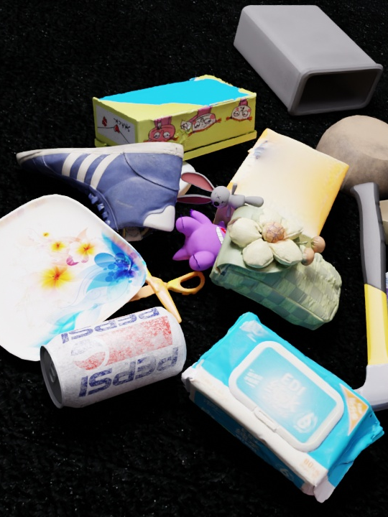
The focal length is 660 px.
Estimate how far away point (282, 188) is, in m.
0.922
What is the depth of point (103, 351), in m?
0.658
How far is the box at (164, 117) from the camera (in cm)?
98.2
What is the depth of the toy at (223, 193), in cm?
86.4
